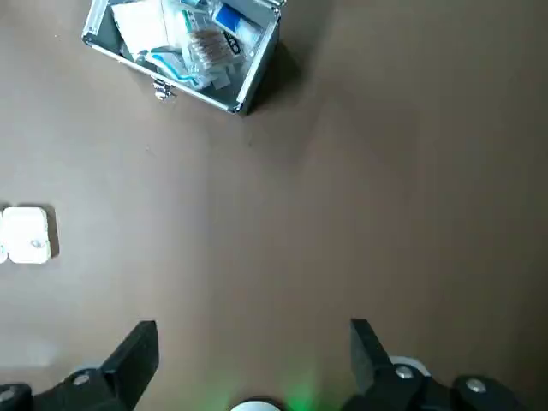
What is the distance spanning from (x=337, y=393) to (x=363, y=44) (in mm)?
712

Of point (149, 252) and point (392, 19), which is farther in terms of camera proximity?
point (149, 252)

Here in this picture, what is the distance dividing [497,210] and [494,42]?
310mm

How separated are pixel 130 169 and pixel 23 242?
256 millimetres

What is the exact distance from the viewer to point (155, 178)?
0.631 m

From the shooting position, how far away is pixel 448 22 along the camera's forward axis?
58.2 centimetres

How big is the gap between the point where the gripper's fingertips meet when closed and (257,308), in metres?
0.551

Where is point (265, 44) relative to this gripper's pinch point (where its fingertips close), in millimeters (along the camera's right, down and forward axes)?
(-6, -289, 322)

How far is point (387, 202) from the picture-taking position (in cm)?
64.2

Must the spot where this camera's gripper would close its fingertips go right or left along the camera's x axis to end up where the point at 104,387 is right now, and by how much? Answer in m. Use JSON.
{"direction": "left", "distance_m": 0.039}

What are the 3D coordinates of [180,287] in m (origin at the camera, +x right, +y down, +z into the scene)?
(-0.193, 0.164, 0.673)

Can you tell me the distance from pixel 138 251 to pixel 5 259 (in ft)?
0.873

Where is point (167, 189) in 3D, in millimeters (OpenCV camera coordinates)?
(-206, -33, 635)

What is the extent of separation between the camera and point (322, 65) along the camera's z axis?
0.594 meters

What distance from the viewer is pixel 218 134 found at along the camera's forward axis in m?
0.616

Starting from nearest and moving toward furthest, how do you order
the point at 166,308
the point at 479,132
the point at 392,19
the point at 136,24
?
the point at 136,24 < the point at 392,19 < the point at 479,132 < the point at 166,308

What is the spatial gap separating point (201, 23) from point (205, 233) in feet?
1.215

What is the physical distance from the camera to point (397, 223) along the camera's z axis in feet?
2.132

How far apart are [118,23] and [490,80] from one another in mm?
638

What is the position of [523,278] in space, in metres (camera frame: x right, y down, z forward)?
(0.509, 0.147, 0.674)

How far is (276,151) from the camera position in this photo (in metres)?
0.623

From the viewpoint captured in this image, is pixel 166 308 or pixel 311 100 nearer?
pixel 311 100

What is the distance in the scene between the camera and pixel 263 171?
0.630 metres

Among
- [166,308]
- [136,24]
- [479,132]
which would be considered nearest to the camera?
[136,24]

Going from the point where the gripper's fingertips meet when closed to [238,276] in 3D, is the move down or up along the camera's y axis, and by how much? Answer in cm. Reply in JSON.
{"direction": "down", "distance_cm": 8.7}

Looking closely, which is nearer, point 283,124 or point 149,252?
point 283,124

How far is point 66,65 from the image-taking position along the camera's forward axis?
0.592m
